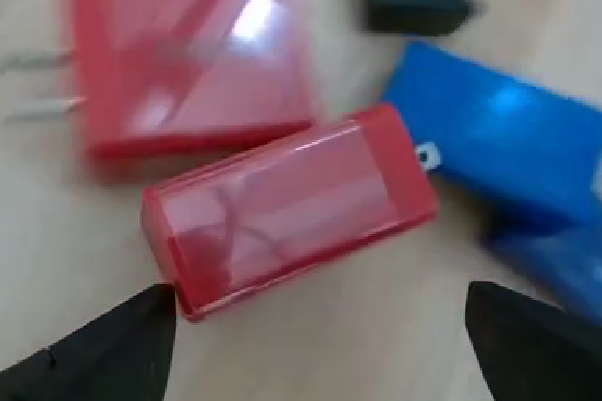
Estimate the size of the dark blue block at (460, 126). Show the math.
Actual size ≈ 6.2 cm
Endpoints: (383, 97), (595, 177)
Size in pixels = √((595 - 383)² + (177 - 97)²) = 227 px
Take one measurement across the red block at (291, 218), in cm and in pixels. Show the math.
Actual size ≈ 2.7 cm
Endpoints: (260, 146), (312, 267)
Size in pixels = √((312 - 260)² + (267 - 146)²) = 132 px
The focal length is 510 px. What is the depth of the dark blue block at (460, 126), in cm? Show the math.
Distance from the camera = focal length · actual size / size in pixels = 510 · 6.2 / 227 = 13.9 cm
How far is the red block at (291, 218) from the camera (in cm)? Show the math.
Distance from the camera = focal length · actual size / size in pixels = 510 · 2.7 / 132 = 10.4 cm
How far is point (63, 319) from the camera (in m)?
0.128
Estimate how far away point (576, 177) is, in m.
0.137
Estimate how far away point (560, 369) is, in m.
0.077
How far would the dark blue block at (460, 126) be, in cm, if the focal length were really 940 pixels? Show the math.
Distance from the camera = focal length · actual size / size in pixels = 940 · 6.2 / 227 = 25.7 cm
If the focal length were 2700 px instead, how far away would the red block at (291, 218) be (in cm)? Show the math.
Distance from the camera = focal length · actual size / size in pixels = 2700 · 2.7 / 132 = 55.2 cm
